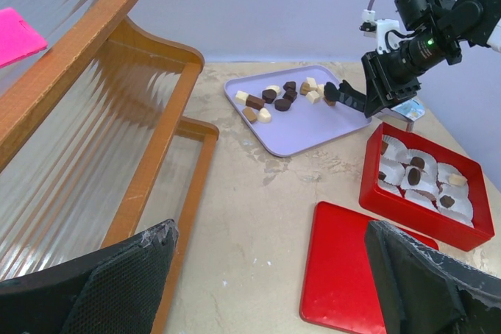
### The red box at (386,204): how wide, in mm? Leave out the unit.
268

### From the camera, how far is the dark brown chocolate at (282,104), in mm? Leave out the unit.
673

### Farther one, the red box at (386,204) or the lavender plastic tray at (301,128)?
lavender plastic tray

